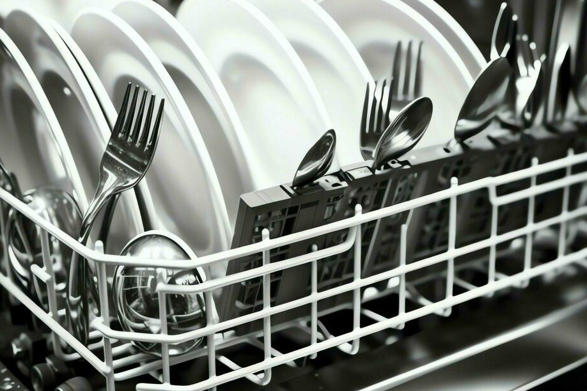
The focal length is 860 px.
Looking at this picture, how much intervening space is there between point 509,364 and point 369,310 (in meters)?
0.12

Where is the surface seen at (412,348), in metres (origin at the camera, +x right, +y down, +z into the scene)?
(0.09, 0.12, 0.68)

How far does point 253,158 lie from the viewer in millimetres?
644

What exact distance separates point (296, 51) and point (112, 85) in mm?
166

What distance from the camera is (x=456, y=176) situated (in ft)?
2.26

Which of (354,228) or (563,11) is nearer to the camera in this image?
(354,228)

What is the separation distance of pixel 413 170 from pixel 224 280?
0.59 feet

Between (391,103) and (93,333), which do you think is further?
(391,103)

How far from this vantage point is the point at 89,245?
0.66m

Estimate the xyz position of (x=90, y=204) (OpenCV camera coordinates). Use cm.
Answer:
(-14, 1, 59)

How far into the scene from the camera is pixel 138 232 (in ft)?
2.01

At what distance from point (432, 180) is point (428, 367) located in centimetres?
14

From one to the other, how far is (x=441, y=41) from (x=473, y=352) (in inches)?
10.3

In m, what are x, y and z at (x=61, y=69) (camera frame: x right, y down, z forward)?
(-0.19, -0.10, 0.69)

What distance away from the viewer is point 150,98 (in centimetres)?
56

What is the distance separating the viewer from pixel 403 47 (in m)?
0.78

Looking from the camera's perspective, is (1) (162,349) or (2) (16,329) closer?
(1) (162,349)

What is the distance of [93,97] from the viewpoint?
64 centimetres

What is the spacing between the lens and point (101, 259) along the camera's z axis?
1.72 feet

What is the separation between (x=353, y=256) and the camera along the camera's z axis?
65 centimetres

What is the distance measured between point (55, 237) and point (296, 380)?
0.20 m
